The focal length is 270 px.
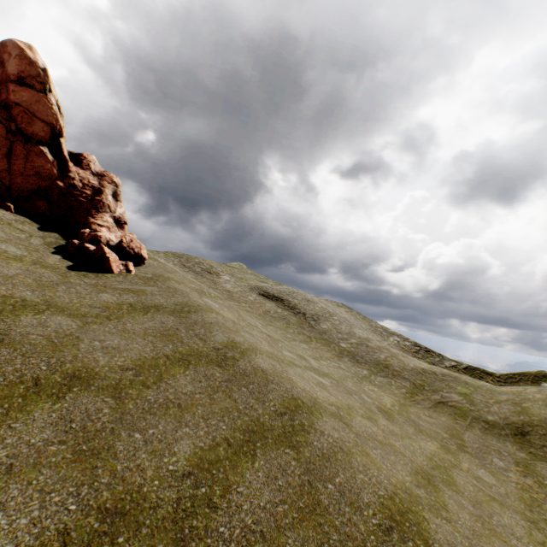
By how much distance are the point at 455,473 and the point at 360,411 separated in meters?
4.11

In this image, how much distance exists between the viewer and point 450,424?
1658 cm

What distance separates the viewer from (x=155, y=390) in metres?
6.87

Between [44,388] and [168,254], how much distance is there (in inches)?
1587

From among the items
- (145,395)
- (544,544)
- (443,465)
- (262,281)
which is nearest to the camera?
(145,395)

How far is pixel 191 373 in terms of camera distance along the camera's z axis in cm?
793

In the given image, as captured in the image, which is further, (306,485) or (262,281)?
(262,281)

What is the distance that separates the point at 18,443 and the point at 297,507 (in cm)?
519

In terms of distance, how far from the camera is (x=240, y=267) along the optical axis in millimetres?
68562

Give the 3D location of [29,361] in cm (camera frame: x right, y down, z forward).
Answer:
(-553, 199, 620)

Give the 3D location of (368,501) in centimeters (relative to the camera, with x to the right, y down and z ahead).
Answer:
(210, 502, 602)

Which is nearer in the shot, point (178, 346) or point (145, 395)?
point (145, 395)

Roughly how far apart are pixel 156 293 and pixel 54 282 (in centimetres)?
350

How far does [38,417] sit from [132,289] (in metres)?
6.55

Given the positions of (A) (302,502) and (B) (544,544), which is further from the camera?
(B) (544,544)

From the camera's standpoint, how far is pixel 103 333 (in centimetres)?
807

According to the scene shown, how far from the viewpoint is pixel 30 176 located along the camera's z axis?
13539 mm

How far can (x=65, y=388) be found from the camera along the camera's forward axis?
236 inches

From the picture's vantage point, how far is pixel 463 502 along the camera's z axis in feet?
28.9

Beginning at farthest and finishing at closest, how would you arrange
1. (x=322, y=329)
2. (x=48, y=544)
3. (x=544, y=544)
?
(x=322, y=329), (x=544, y=544), (x=48, y=544)

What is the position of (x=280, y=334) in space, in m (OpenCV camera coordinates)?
(0.62, 5.23, 23.42)

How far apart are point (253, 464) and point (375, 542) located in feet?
8.86

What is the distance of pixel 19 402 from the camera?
5348 mm
